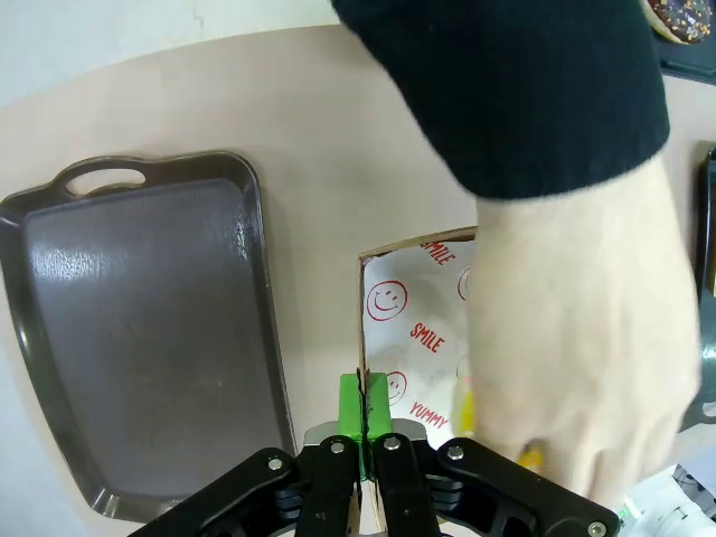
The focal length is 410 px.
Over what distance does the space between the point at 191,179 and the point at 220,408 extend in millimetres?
216

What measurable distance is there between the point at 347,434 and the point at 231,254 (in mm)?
251

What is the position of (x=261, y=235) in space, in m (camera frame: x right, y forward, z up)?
(-0.079, 0.324, 0.032)

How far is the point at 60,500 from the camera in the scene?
1.284ft

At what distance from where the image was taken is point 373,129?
0.320 m

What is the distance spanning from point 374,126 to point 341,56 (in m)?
0.067

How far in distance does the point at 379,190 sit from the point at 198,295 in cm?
18.1

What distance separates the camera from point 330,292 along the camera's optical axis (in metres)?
0.350

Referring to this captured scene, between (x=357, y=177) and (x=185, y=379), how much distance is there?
24.6 centimetres

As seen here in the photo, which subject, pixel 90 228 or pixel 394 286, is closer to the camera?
pixel 394 286

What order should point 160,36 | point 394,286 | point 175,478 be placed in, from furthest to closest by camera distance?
point 175,478, point 160,36, point 394,286

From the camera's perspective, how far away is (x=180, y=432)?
14.52 inches

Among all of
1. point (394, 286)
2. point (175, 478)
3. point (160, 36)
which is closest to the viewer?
point (394, 286)

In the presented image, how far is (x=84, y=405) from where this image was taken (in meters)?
0.358

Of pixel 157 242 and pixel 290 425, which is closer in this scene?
pixel 157 242

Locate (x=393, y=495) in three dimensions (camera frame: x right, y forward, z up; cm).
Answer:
(0.8, 8.2, -5.0)

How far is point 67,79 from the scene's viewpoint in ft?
0.928

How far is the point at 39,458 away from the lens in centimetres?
37.4

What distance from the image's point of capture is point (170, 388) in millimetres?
356

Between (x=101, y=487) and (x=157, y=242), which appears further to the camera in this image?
(x=101, y=487)

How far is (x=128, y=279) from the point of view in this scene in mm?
330

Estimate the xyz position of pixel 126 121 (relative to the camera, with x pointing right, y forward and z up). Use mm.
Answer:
(-203, 300, 135)

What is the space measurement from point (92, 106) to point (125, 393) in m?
0.282
